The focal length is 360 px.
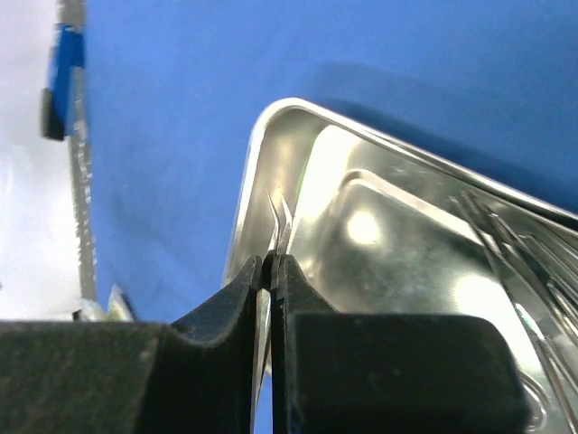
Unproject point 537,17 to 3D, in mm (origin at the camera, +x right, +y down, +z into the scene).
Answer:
(93, -75, 131)

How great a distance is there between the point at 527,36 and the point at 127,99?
37.4 cm

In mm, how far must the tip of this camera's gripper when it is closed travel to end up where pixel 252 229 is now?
70

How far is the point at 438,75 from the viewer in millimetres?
159

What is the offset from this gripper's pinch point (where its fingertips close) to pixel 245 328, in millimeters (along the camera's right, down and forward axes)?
(-3, 9, -64)

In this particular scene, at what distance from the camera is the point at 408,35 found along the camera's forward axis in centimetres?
16.6

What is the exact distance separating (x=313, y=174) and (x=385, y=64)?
0.074m

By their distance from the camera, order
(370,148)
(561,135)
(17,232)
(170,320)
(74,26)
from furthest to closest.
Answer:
(17,232), (74,26), (170,320), (370,148), (561,135)

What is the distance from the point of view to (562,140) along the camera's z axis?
0.434ft

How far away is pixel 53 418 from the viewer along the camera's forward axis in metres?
0.028

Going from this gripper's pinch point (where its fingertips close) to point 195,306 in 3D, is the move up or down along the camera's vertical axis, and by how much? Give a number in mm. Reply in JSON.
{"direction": "down", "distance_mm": 70}

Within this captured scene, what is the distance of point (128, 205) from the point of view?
1.423 feet

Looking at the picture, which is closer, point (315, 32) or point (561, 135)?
point (561, 135)

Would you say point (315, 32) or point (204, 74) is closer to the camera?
point (315, 32)

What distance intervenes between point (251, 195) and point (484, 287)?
0.127m

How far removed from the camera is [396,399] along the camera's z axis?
0.096 ft

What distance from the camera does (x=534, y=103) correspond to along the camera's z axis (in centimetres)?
13.6

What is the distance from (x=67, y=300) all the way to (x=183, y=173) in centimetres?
58.7

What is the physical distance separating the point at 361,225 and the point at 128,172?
1.048 feet

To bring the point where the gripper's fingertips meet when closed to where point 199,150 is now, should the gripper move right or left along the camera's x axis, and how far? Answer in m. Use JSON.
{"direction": "left", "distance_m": 0.070}

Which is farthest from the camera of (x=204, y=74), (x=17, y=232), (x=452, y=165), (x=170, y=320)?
(x=17, y=232)

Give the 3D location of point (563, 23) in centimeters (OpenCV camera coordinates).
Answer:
(9.8, -7.0, 12.7)

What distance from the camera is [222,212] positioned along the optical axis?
298 mm

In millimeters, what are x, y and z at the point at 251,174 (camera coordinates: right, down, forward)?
(-21, -26, 197)

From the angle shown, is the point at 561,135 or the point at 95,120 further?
the point at 95,120

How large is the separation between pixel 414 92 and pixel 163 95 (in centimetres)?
24.6

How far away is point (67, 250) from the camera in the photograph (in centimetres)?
69.2
